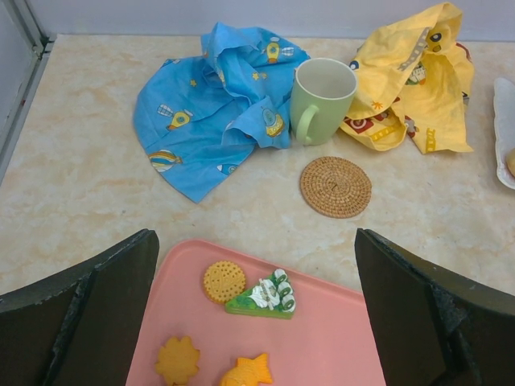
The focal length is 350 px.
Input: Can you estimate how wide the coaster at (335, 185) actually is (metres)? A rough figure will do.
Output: 0.10 m
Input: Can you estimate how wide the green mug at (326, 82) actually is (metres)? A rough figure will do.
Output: 0.08 m
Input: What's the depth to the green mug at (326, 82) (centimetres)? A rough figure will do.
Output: 48 cm
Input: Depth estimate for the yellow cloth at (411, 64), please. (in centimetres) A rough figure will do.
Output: 50 cm
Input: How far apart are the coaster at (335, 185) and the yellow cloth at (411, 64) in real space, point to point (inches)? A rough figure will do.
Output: 8 in
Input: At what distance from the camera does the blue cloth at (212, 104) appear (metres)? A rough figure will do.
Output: 0.52 m
